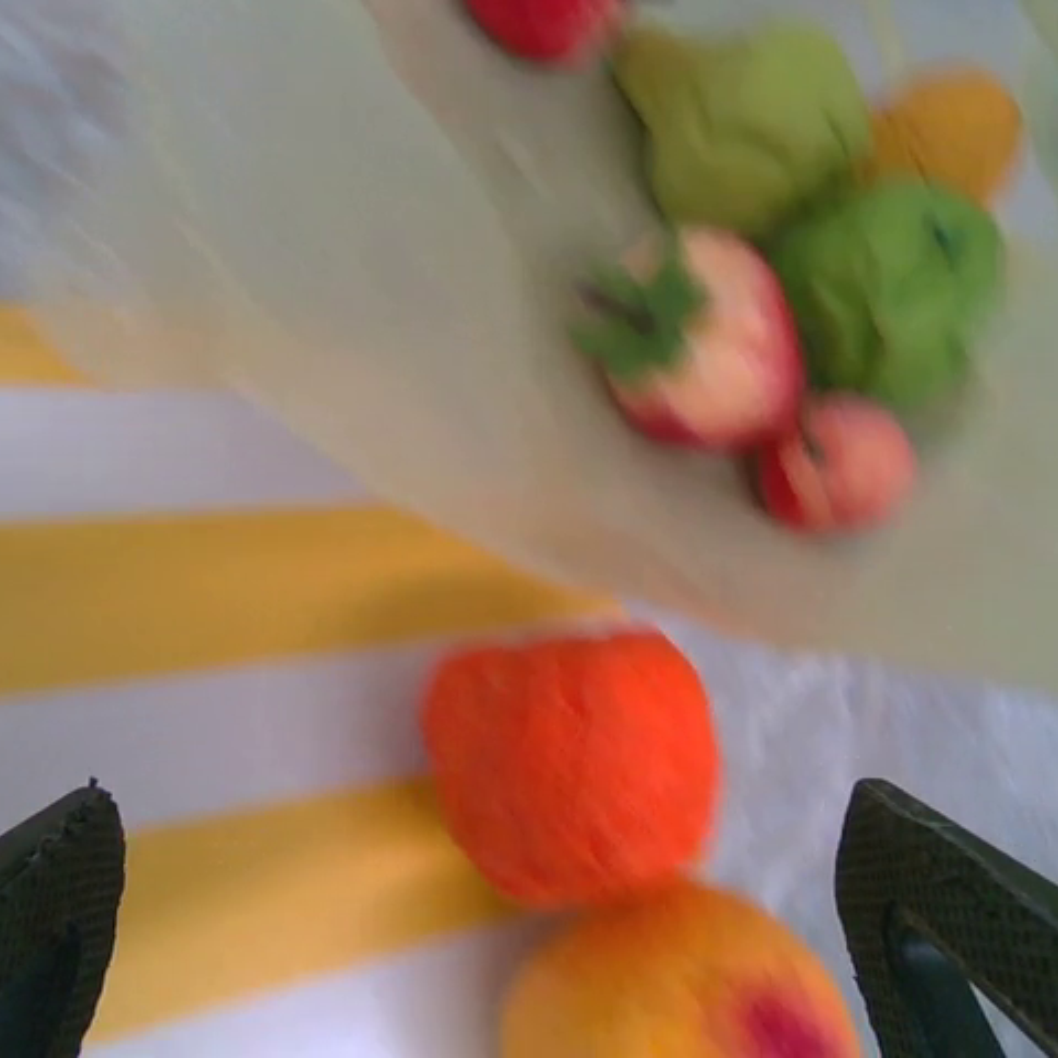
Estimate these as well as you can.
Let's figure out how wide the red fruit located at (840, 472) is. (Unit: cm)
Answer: Maybe 4.3 centimeters.
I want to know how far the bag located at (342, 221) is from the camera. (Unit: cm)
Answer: Looks like 23.6 centimeters.
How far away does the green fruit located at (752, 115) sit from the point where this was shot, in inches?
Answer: The green fruit located at (752, 115) sits about 9.9 inches away.
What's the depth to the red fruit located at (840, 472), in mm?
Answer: 245 millimeters from the camera.
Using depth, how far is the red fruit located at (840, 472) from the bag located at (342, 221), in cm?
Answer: I'd say 15.6 centimeters.
